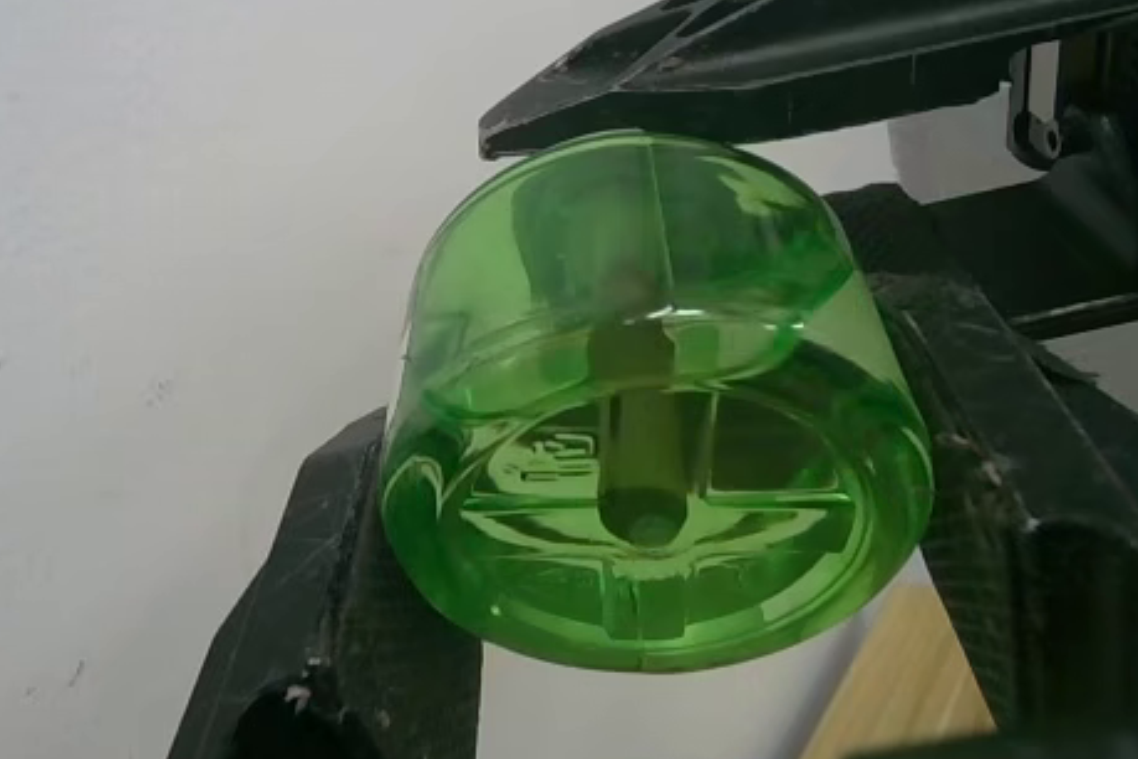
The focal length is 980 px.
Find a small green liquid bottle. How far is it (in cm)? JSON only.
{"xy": [655, 457], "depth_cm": 7.3}
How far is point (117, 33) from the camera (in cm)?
25.6
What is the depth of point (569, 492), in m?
0.075
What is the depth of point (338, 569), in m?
0.072
